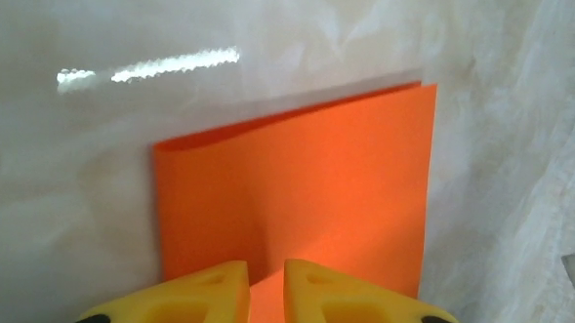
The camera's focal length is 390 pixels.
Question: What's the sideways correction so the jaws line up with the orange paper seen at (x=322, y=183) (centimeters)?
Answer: About 1.5 cm right, I think.

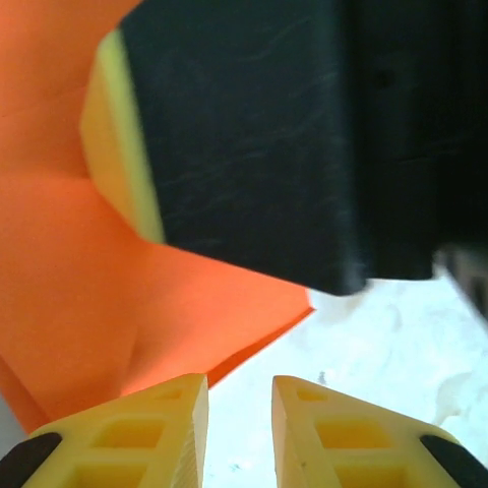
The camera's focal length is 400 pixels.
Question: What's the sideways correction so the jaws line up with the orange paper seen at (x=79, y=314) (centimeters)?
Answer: About 4.1 cm left, I think.

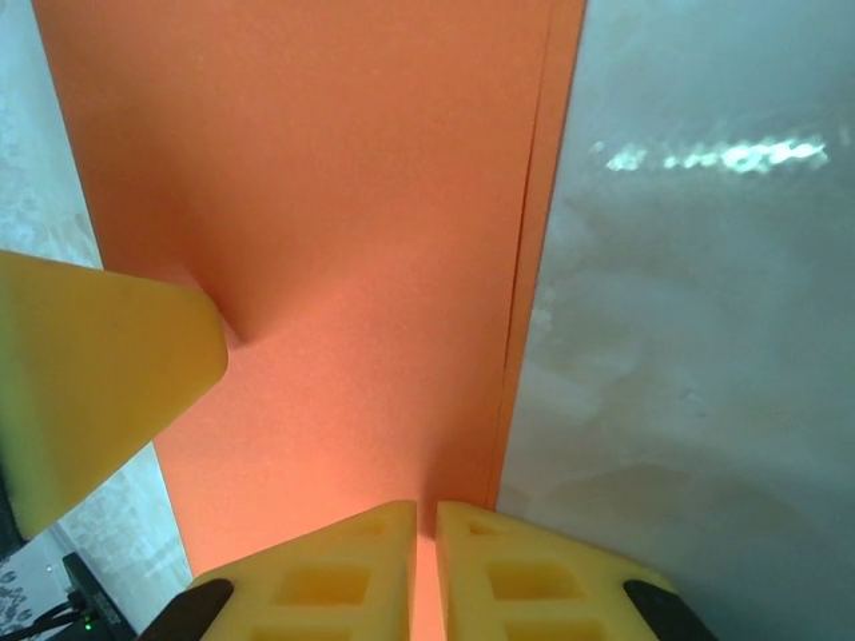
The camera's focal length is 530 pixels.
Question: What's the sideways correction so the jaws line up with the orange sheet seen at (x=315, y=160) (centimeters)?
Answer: About 1.8 cm left, I think.

